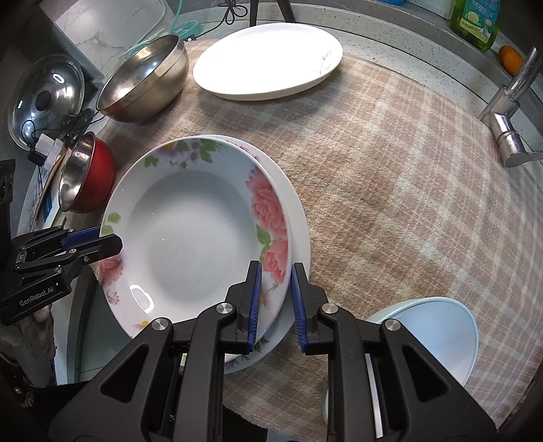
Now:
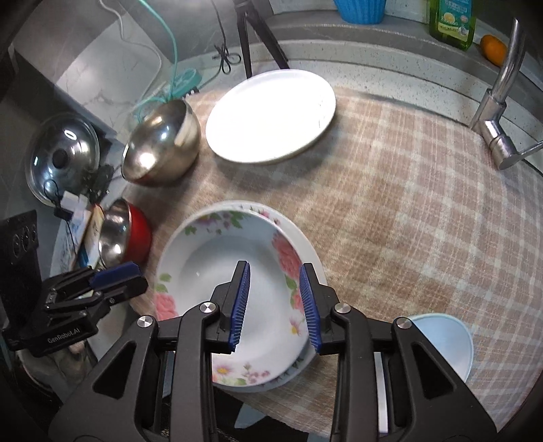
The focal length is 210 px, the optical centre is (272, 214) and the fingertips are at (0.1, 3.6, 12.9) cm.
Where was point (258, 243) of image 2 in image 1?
[229, 181]
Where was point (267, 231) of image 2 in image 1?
[243, 166]
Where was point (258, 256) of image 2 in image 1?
[226, 200]
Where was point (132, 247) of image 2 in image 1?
[90, 185]
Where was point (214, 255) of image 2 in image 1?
[175, 195]
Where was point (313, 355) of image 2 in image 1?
[280, 337]
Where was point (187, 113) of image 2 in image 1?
[177, 47]
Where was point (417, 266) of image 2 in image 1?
[416, 243]
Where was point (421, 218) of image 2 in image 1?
[425, 190]
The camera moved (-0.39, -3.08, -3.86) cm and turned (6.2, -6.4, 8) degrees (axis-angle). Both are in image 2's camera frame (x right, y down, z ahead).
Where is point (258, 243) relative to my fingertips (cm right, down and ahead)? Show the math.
Same point in image 1: (229, 181)
Lens distortion: small
Corrected for the turn = (229, 181) rotated by (-6.2, 6.4, -8) degrees = (251, 209)
Disparity in y = 209 - 243 = -34 px
Pixels from centre = 209 - 214 = -5 px
Depth = (focal length * move down - pixels from centre * move ahead) / disparity = (210 * (-3.08) - (-5) * (-3.86)) / (-34) = (-646.8 - 19.3) / (-34) = -666.1 / (-34) = 19.6 cm
Right of the camera = (x - centre x) * depth / focal length = (258 - 272) * 19.6 / 210 = -1.3 cm
Down from the camera = (y - centre y) * depth / focal length = (243 - 214) * 19.6 / 210 = 2.7 cm
Offset = (right, down, depth) - fingertips = (-1.3, 2.7, 19.6) - (0.1, 3.6, 12.9) = (-1.4, -0.9, 6.7) cm
If I closed now, would that point be between the fingertips? no
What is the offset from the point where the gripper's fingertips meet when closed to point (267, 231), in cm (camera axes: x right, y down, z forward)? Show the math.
Same point in image 1: (243, 166)
Lens distortion: small
Corrected for the turn = (243, 166) rotated by (-6.2, 6.4, -8) degrees = (262, 192)
Disparity in y = 192 - 231 = -39 px
Pixels from centre = 192 - 214 = -22 px
Depth = (focal length * move down - pixels from centre * move ahead) / disparity = (210 * (-3.08) - (-22) * (-3.86)) / (-39) = (-646.8 - 84.92) / (-39) = -731.72 / (-39) = 18.8 cm
Right of the camera = (x - centre x) * depth / focal length = (267 - 272) * 18.8 / 210 = -0.4 cm
Down from the camera = (y - centre y) * depth / focal length = (231 - 214) * 18.8 / 210 = 1.5 cm
Offset = (right, down, depth) - fingertips = (-0.4, 1.5, 18.8) - (0.1, 3.6, 12.9) = (-0.5, -2.1, 5.9) cm
If I closed now, would that point be between the fingertips? no
